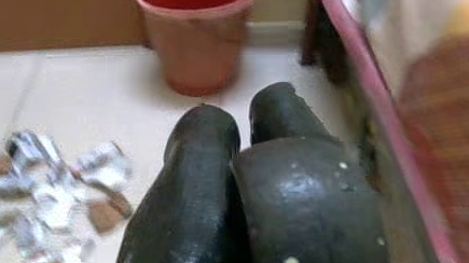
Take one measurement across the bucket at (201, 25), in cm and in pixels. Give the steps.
Physical size ≈ 27.7 cm
Opposite edges: (151, 44), (253, 7)
Size in pixels = sqrt((253 - 151)^2 + (44 - 7)^2) = 109 px
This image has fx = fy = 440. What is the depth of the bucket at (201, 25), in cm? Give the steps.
Depth = focal length * physical size / size in pixels = 440 * 27.7 / 109 = 111.8 cm
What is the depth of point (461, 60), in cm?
53.0
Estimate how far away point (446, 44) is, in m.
0.556
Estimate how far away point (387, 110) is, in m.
0.689
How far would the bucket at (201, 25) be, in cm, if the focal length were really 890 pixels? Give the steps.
Depth = focal length * physical size / size in pixels = 890 * 27.7 / 109 = 226.2 cm
